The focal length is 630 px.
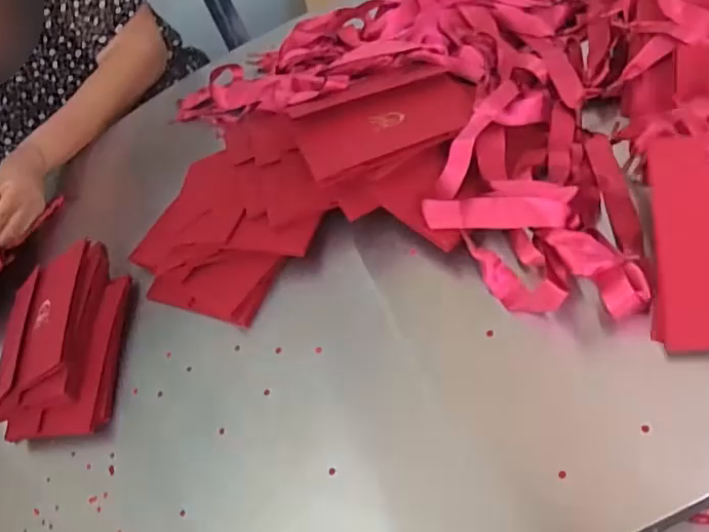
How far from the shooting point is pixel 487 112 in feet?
1.525

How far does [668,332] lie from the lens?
35.4 cm

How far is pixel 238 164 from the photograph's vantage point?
56.5 cm

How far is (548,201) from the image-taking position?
406 mm

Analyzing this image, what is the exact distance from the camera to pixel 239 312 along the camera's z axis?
49.9 centimetres

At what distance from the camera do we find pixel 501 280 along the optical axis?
419 mm

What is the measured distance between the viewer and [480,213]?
1.391ft
